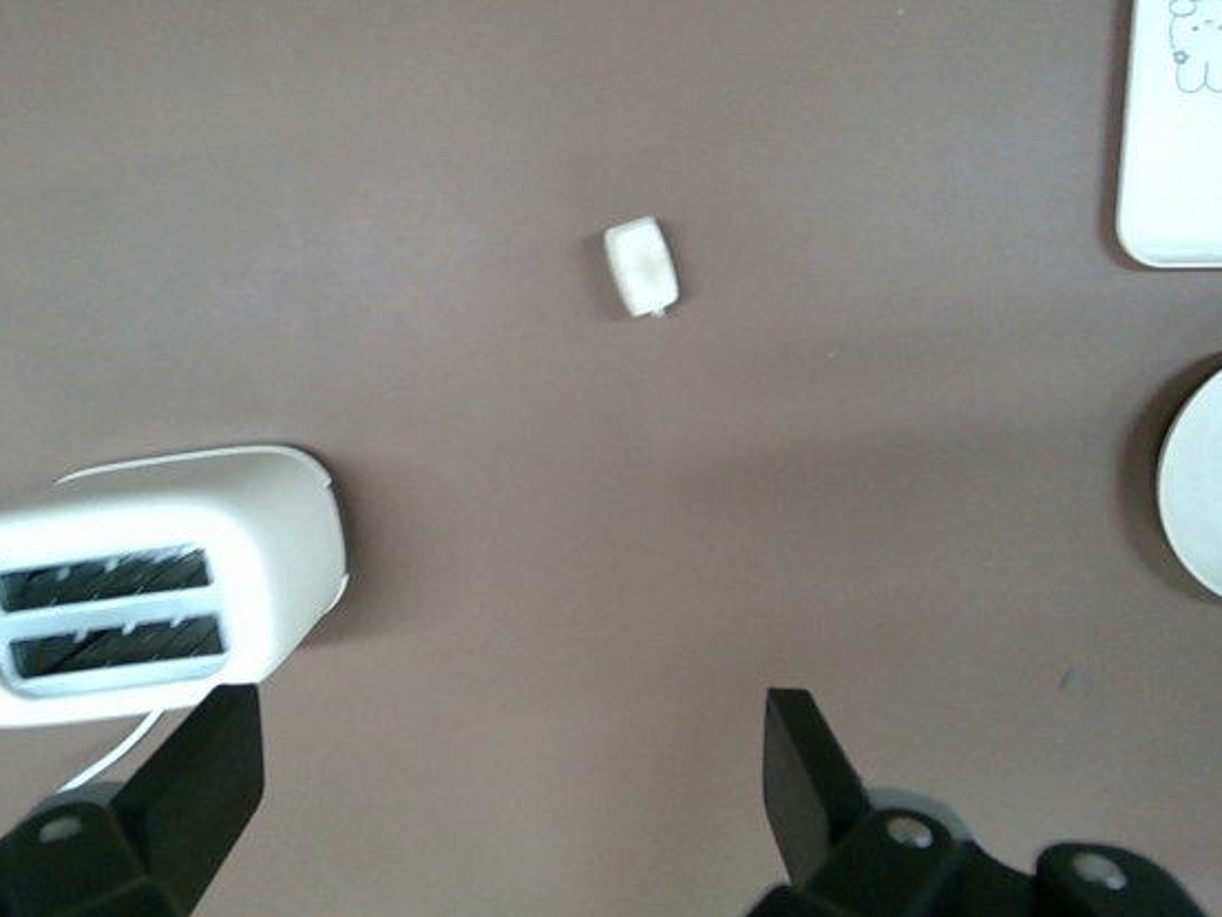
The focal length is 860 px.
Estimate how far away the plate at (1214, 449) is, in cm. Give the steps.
Real size: about 15.6 cm
Opposite edges: (1212, 378), (1212, 588)
Size in pixels = 588 - 378 = 210 px
Depth = focal length * real size / size in pixels = 860 * 15.6 / 210 = 63.9 cm
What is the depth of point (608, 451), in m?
0.64
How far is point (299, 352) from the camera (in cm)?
62.8
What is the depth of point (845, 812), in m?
0.11
